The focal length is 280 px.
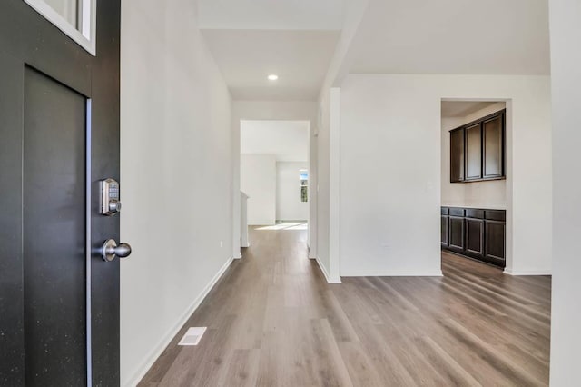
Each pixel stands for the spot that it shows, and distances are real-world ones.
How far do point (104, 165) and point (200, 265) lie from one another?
76.0 inches

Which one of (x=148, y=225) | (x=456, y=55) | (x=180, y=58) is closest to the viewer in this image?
(x=148, y=225)

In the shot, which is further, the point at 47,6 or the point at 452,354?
the point at 452,354

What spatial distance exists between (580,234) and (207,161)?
9.02ft

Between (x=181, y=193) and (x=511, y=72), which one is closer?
(x=181, y=193)

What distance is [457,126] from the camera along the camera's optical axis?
5.00m

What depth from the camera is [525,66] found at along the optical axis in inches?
129

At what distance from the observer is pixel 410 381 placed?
4.90ft

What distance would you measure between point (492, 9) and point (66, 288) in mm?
3249

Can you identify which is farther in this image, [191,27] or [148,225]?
[191,27]

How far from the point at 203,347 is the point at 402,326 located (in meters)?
1.44

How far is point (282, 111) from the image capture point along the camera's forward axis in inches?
178

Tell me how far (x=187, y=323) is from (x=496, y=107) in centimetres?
490

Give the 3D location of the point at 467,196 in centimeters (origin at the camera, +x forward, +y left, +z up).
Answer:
(495, -314, -6)

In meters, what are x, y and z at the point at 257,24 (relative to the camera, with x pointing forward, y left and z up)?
(2.53, 0.30, 1.53)

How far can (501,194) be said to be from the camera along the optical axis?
4.24 metres

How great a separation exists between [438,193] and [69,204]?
362cm

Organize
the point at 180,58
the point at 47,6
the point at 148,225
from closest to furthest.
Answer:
the point at 47,6 < the point at 148,225 < the point at 180,58

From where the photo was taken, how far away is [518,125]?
354 centimetres

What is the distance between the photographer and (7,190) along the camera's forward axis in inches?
21.0

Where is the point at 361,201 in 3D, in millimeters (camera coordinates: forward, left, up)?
(3451, -880, -95)

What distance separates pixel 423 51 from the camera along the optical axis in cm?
295

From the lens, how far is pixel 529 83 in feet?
11.6
